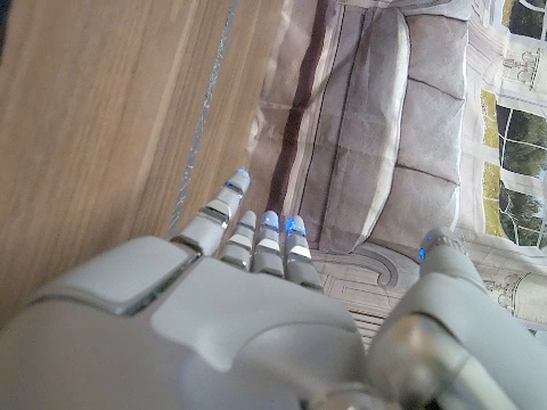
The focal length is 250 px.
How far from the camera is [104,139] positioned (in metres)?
0.159

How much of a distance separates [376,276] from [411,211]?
15.0cm

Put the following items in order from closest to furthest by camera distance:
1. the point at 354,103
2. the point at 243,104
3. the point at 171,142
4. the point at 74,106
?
the point at 74,106 → the point at 171,142 → the point at 243,104 → the point at 354,103

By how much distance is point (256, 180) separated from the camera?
1.755 feet

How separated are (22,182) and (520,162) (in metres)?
0.863

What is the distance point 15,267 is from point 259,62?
47.0cm

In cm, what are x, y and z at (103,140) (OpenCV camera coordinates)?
(-9.8, -3.4, 15.8)

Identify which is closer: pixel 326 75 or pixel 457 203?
pixel 457 203

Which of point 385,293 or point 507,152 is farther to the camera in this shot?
point 507,152

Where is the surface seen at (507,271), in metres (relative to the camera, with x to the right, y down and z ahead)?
(0.519, 0.136, 0.510)

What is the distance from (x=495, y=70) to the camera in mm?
598

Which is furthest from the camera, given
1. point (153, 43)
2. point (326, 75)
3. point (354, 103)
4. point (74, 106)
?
point (326, 75)

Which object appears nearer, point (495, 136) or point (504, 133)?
point (495, 136)

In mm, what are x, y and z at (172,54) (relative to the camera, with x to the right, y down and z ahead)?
(-76, -107, 207)

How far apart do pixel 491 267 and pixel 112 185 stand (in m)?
0.678

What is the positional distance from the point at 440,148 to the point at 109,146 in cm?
57.5

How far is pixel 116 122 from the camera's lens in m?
0.166

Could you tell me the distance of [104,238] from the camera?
17.8 centimetres

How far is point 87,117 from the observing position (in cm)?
14.4

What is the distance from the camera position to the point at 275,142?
0.544 m

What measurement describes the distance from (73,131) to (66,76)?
23 millimetres

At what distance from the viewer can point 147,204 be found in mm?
222

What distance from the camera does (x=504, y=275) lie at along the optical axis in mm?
516
